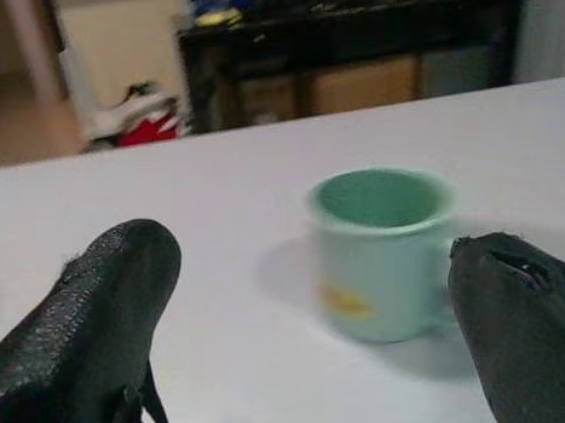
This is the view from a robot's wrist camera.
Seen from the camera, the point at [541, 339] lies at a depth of 7.2 cm.
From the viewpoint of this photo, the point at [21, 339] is 6.0 cm away.
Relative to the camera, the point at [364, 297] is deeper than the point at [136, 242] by 19.4 cm.
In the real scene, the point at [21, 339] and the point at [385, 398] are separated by 24.1 cm, point to point.
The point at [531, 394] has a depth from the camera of 7.2 cm.
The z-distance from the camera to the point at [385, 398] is 26.8 cm.
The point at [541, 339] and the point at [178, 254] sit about 7.2 cm from each other.
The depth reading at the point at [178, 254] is 11.0 cm.
